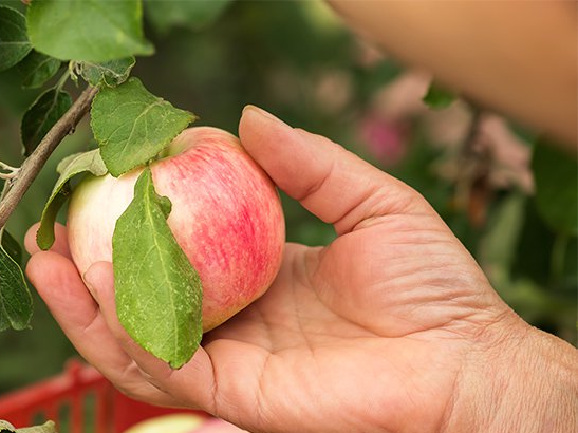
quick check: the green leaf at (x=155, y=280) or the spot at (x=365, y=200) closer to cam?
the green leaf at (x=155, y=280)
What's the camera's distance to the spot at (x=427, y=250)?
around 23.7 inches
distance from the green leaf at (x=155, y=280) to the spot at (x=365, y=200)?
around 5.4 inches
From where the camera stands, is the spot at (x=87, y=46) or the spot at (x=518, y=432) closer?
the spot at (x=87, y=46)
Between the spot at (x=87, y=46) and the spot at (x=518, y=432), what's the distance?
around 9.2 inches
